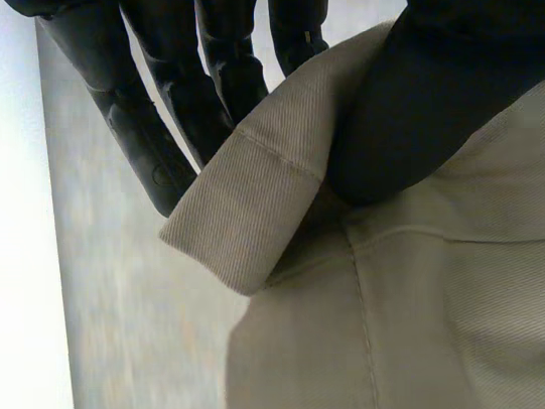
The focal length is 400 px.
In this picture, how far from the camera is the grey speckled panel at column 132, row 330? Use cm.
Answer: Somewhere near 75 cm.
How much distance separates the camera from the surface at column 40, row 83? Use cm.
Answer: Roughly 97 cm from the viewpoint.
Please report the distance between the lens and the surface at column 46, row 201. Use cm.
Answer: Its depth is about 85 cm.
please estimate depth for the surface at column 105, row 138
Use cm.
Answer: About 92 cm.
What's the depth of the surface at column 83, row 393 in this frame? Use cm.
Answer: I'd say 71 cm.
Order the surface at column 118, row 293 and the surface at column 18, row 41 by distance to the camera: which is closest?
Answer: The surface at column 118, row 293 is nearer.
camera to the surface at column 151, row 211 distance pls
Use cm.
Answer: Somewhere near 85 cm.
